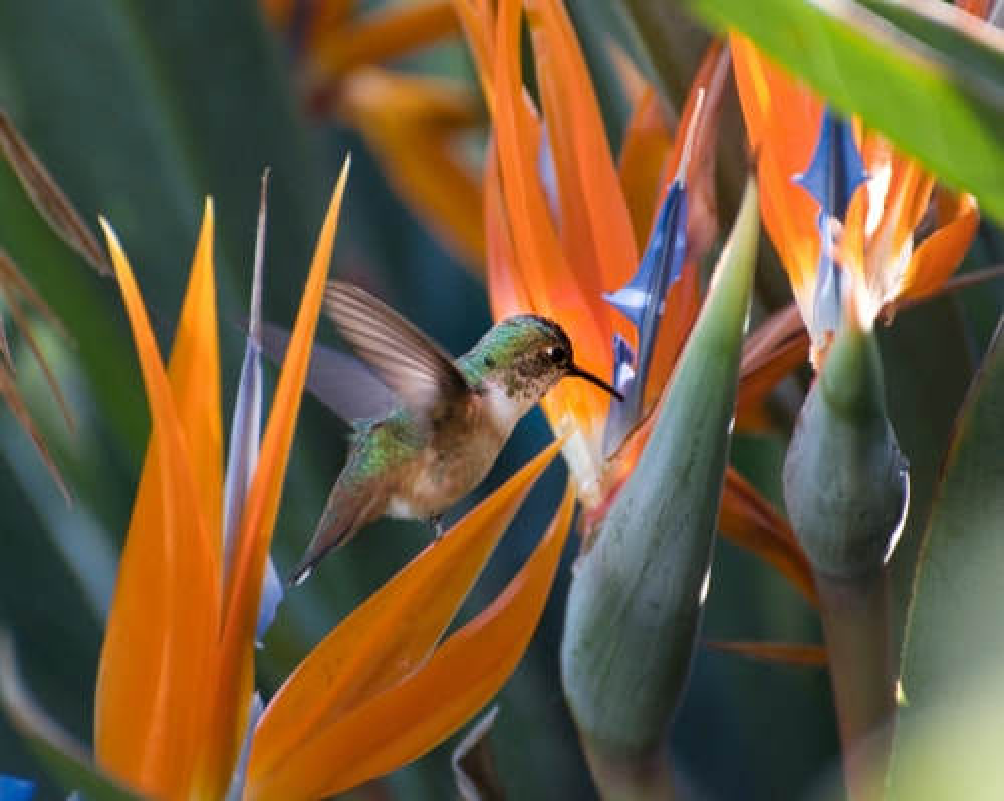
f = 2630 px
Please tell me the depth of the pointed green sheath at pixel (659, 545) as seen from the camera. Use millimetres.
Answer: ~540 millimeters.
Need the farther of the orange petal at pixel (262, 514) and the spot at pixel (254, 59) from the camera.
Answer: The spot at pixel (254, 59).
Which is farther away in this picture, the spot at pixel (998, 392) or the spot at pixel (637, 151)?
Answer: The spot at pixel (637, 151).
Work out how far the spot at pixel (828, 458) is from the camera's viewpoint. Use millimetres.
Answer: ~535 millimeters.
